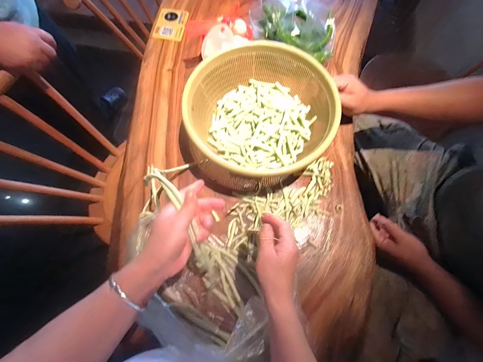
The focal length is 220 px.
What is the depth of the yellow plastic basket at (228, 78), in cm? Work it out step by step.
Opposite edges: (181, 115), (341, 115)
True size: about 36.8 cm
Size in pixels = 341 - 181 = 160 px
Distance from the camera = focal length * true size / size in pixels = 220 * 36.8 / 160 = 50.6 cm
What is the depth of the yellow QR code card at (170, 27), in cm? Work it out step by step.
Opposite edges: (175, 9), (166, 39)
True size: about 9.7 cm
Size in pixels = sqrt((175 - 166)^2 + (39 - 9)^2) = 31 px
Distance from the camera = focal length * true size / size in pixels = 220 * 9.7 / 31 = 68.8 cm
